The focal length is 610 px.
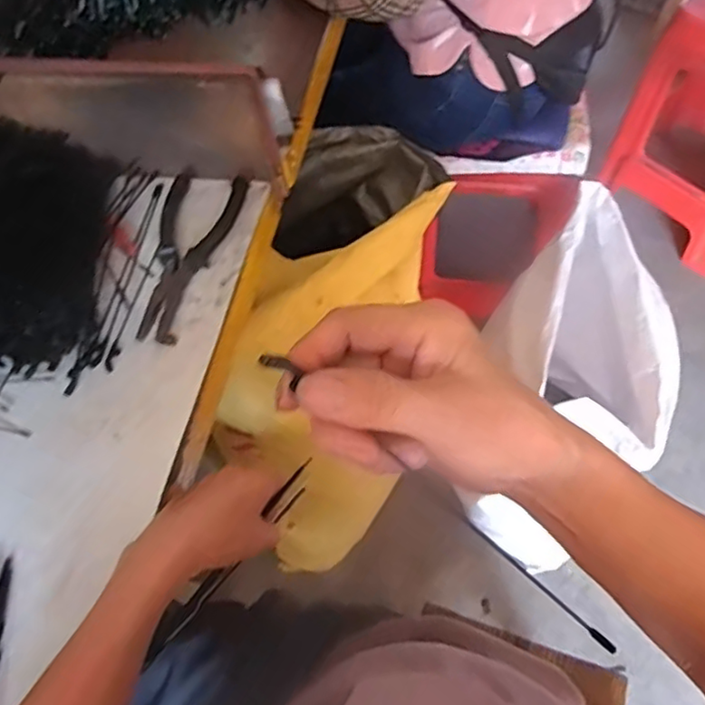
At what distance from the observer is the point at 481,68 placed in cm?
81.6

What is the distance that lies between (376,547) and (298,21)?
88.5 cm

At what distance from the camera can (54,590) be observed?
1.366 feet

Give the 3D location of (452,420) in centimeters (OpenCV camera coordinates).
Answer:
(3.6, 2.4, 22.2)

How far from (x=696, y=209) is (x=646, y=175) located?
131mm

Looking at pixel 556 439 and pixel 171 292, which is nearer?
pixel 556 439

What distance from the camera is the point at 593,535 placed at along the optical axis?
0.890 ft

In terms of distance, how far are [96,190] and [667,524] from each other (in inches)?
21.64

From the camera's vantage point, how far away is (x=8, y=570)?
0.432 metres

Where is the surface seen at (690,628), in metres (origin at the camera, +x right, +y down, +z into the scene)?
(0.153, 0.124, 0.279)

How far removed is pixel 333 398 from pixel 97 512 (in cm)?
28.8

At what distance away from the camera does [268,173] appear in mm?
604

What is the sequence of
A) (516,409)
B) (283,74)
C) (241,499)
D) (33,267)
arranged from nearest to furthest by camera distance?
(516,409) < (241,499) < (33,267) < (283,74)

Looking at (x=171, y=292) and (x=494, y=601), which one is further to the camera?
(x=494, y=601)

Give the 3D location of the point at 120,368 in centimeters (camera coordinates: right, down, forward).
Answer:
(-18.6, 1.1, 51.0)

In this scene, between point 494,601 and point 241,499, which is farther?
point 494,601

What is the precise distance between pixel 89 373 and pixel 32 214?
15.7 cm

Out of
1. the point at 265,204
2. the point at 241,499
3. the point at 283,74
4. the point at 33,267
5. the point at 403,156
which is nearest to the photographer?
the point at 241,499

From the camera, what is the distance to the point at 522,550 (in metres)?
1.112

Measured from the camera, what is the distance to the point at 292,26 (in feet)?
2.435

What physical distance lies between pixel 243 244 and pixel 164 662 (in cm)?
35.7

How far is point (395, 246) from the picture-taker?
0.727 meters

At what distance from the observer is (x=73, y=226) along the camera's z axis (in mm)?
555
